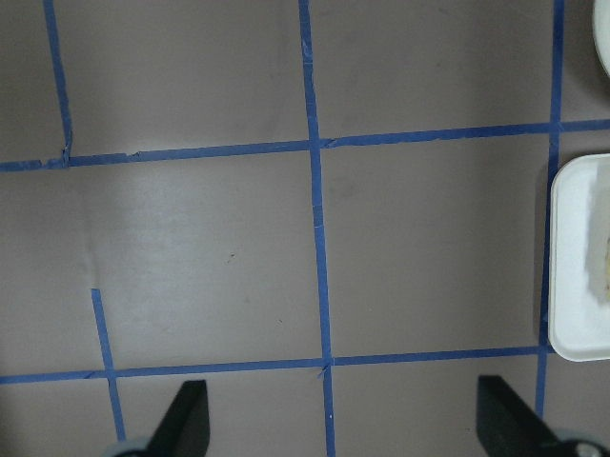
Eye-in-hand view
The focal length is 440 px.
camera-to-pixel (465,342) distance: 48.6cm
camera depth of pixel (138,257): 46.9cm
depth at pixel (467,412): 50.4cm
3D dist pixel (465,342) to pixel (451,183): 17.7cm
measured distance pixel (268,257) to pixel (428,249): 16.8cm
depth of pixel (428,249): 46.4cm
